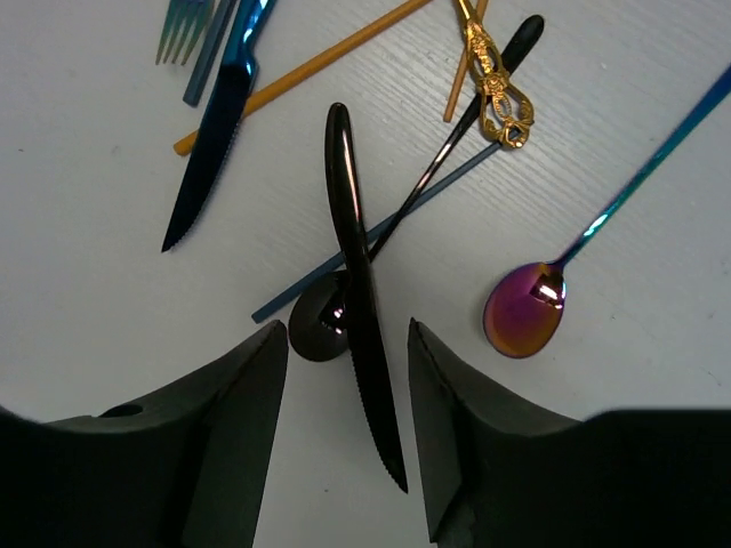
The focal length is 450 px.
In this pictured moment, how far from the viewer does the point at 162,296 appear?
27.6cm

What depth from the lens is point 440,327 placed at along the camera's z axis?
0.835ft

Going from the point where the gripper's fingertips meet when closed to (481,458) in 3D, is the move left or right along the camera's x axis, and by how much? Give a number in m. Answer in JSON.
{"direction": "right", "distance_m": 0.021}

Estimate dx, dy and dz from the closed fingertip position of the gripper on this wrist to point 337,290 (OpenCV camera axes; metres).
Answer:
(-0.009, -0.011, 0.091)

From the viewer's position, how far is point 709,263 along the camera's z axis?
8.94 inches

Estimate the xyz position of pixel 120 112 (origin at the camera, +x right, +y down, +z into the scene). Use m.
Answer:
(-0.142, -0.098, 0.257)

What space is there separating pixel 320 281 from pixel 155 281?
0.108 m

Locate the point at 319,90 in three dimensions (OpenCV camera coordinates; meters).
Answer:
(-0.025, -0.102, 0.238)

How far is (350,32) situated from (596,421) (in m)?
0.241

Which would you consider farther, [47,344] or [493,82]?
[47,344]

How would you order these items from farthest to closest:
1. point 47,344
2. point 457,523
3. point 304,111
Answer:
point 47,344, point 304,111, point 457,523

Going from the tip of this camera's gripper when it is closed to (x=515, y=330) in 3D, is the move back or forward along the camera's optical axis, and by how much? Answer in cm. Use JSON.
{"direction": "forward", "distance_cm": 7.8}

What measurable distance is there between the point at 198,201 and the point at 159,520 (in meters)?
0.218

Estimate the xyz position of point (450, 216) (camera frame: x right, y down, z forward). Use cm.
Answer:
(4.6, -3.5, 24.1)

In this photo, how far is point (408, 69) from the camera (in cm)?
23.0

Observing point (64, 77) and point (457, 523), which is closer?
point (457, 523)

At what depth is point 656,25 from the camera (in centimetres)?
21.0

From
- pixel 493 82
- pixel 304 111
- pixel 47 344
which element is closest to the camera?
pixel 493 82

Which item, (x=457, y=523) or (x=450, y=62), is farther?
(x=450, y=62)

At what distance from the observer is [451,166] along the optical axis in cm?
23.6

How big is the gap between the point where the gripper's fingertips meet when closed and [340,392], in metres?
0.133

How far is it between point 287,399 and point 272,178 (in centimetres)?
13.4

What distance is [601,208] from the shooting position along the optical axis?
0.753 feet

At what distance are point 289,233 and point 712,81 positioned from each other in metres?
0.224

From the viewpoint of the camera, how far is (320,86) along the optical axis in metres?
0.238

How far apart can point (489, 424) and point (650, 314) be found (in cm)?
21.6

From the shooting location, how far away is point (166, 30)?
0.242 meters
